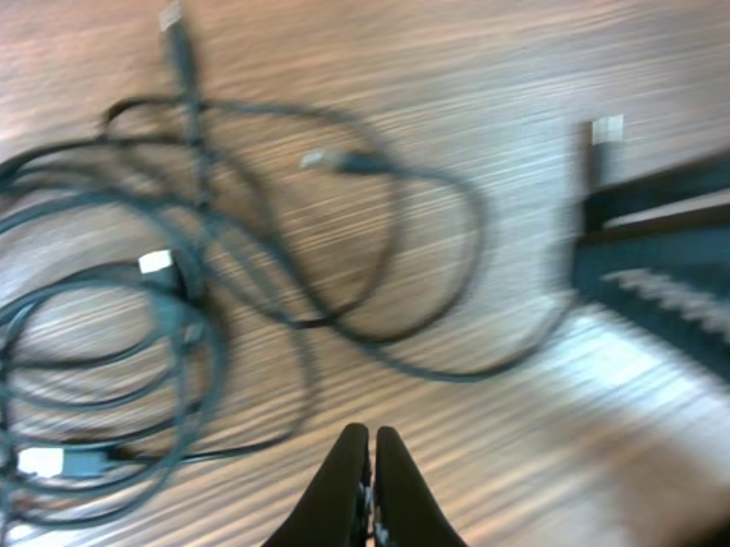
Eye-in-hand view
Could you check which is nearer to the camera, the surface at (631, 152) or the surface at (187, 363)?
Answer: The surface at (187, 363)
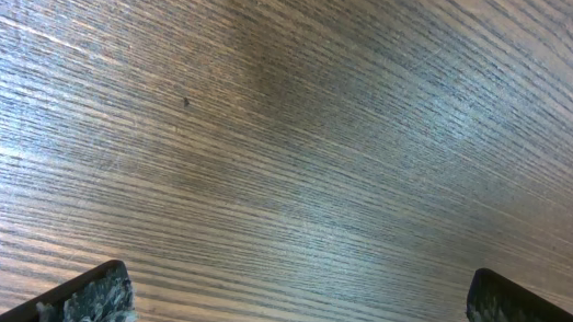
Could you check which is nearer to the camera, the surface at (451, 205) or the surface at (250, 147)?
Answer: The surface at (250, 147)
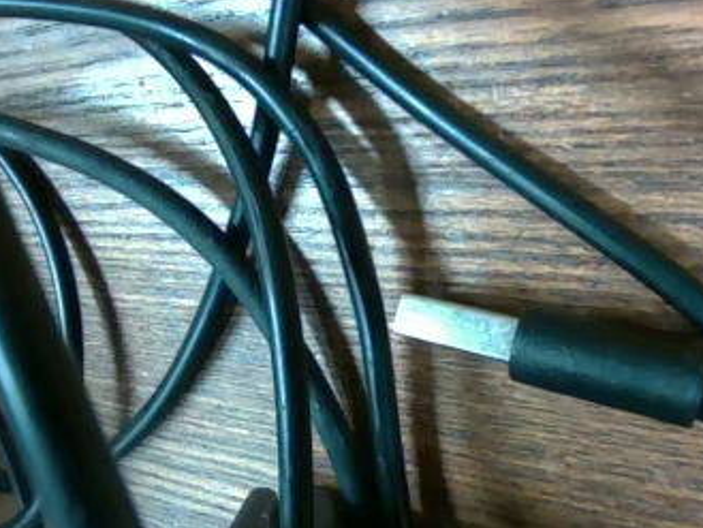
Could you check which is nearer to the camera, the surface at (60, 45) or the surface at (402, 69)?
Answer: The surface at (402, 69)
